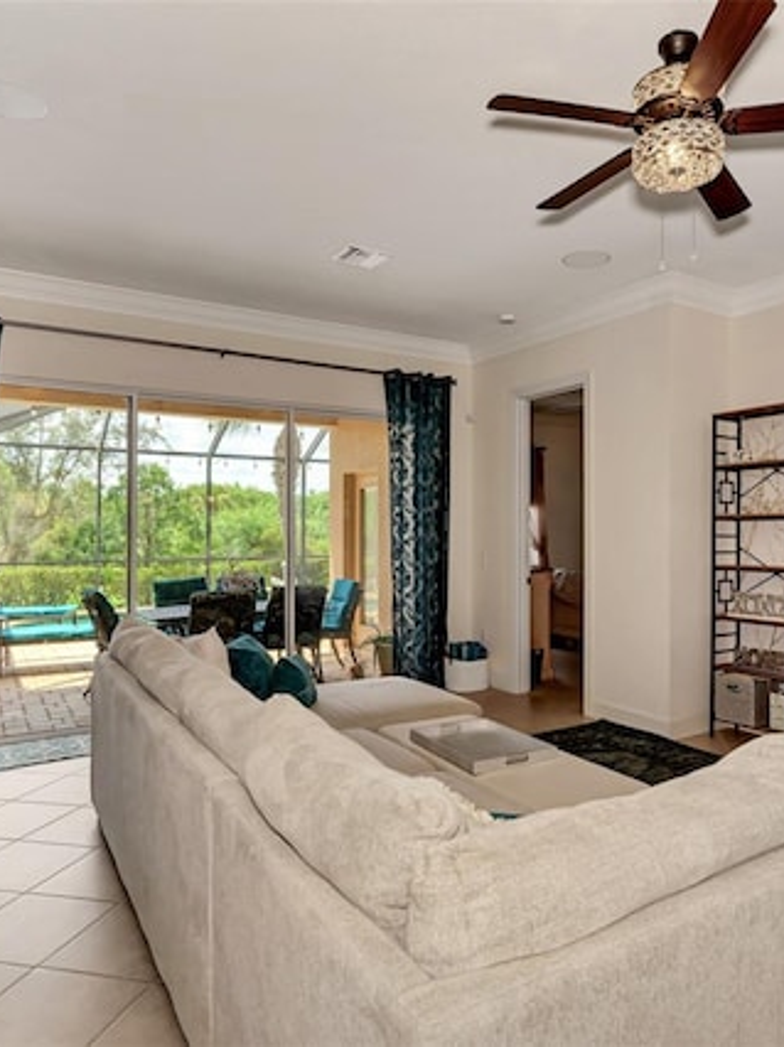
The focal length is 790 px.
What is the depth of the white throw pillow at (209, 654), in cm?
322.0
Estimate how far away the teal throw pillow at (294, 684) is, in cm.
352.2
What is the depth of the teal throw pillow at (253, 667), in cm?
332.6
